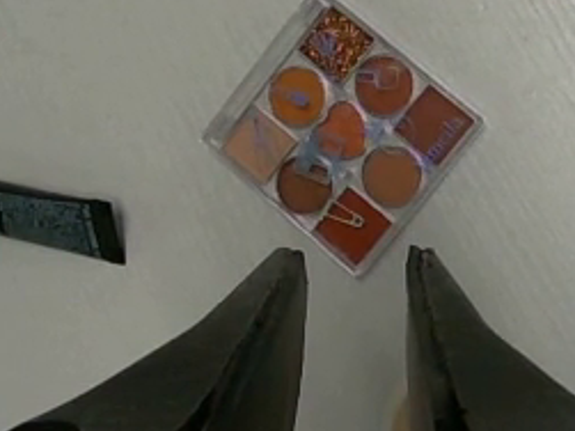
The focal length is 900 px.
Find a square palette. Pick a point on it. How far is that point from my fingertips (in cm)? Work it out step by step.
Where the fingertips would meet: pixel (354, 269), depth ≈ 14.9 cm
Square palette: pixel (333, 127), depth ≈ 29.4 cm
Ahead = object depth − fingertip depth = 29.4 − 14.9 = 14.5 cm
Right of the fingertips ≈ -1.3 cm
Down from the fingertips ≈ -3.0 cm
Straight-line distance = √(ahead² + right² + down²) = √(14.5² + (-1.3)² + (-3.0)²) = 14.9 cm
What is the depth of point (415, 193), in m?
0.290
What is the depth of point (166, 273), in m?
0.309
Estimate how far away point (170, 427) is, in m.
0.077
